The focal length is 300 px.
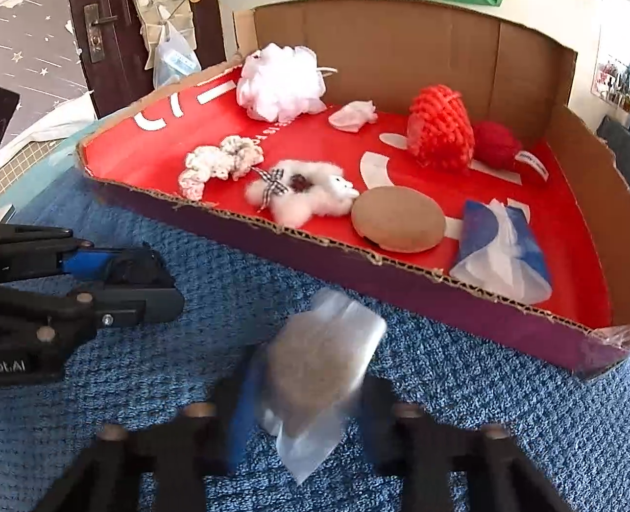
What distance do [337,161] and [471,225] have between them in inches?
4.49

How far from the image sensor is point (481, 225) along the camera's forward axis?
144 mm

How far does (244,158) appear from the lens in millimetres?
201

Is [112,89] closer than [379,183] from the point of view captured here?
No

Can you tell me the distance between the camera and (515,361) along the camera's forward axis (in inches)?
4.29

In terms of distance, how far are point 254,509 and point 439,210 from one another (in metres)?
0.17

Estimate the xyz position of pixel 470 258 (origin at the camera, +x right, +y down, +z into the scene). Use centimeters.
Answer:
(7.3, 0.0, 12.8)

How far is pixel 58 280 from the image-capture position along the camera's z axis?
155 mm

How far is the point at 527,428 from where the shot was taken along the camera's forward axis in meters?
0.09

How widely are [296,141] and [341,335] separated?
0.20 m

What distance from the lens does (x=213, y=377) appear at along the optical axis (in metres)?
0.11

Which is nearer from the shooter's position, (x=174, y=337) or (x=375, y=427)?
(x=375, y=427)

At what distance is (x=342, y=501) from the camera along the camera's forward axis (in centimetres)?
7.9

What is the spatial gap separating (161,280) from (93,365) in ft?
0.20

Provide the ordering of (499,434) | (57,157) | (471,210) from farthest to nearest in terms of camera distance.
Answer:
(57,157) → (471,210) → (499,434)

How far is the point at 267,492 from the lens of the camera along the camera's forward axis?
0.08 m

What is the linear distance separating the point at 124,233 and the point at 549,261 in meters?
0.28

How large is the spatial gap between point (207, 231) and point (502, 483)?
165mm

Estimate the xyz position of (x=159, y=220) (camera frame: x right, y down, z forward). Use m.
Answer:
(-0.105, -0.026, 0.184)

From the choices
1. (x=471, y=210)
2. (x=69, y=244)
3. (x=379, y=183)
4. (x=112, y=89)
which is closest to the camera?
(x=69, y=244)

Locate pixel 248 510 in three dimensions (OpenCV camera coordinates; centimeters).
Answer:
(-2.3, 8.9, 7.5)

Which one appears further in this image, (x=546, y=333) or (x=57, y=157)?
(x=57, y=157)

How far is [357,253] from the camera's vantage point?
102mm
